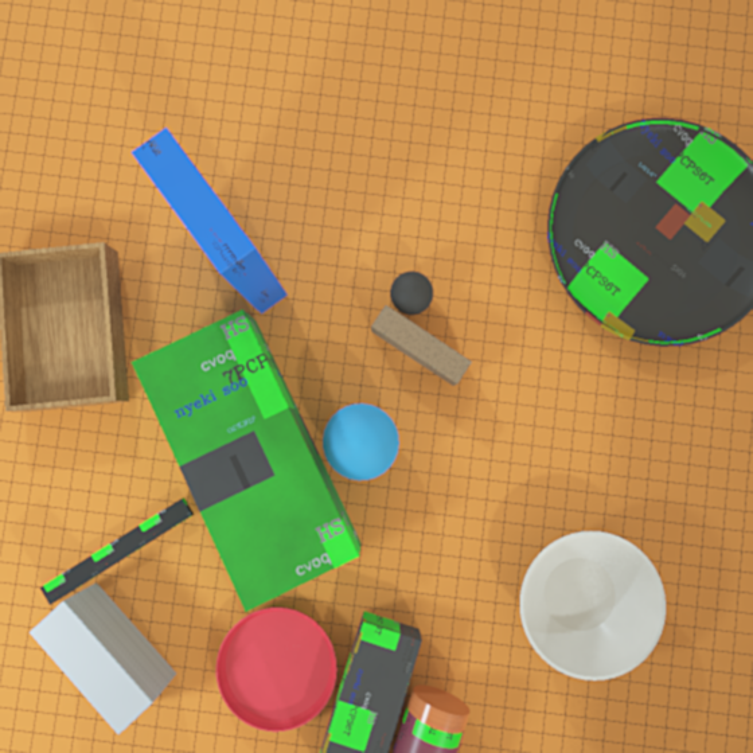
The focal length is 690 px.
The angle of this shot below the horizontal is 86°.
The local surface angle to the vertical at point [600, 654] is 37°.
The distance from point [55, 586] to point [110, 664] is 105 mm.
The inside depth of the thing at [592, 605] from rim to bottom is 38 mm.
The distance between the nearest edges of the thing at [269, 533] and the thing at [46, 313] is 28 mm.
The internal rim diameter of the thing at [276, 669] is 103 mm.
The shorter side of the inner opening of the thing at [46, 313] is 89 mm.
